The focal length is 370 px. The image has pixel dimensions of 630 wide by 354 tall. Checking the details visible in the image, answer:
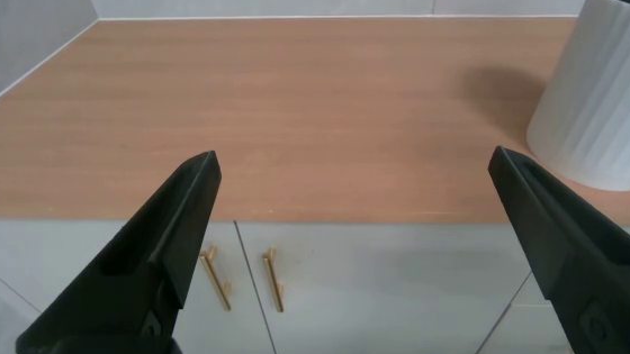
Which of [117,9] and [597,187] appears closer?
[597,187]

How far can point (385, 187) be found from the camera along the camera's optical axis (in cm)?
44.4

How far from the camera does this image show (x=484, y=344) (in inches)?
29.25

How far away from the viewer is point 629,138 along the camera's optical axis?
1.235ft

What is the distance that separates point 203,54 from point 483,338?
2.621 feet

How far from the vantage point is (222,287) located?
0.54 m

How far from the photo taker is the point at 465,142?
50.3 centimetres

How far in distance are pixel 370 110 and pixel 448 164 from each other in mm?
155

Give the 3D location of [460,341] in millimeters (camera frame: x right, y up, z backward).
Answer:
(295, -333, -725)

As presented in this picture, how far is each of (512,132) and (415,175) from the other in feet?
0.60

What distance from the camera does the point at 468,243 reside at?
0.45 metres

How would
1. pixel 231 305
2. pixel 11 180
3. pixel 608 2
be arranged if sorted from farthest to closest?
pixel 231 305 > pixel 11 180 > pixel 608 2

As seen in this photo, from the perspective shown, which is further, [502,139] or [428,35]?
[428,35]

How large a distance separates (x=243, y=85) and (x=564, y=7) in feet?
2.52

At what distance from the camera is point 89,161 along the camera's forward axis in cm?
49.9

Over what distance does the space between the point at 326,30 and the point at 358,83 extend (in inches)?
9.47

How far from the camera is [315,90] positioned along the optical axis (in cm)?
61.4

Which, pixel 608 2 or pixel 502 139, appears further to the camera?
pixel 502 139

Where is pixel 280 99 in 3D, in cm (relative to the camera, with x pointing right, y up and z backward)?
(-5.6, 12.6, -59.6)

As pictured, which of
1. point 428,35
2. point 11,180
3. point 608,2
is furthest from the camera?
point 428,35

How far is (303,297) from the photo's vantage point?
1.915ft

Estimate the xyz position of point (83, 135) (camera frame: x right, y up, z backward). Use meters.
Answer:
(-0.336, 0.061, -0.541)

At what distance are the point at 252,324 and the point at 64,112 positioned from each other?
0.47 meters
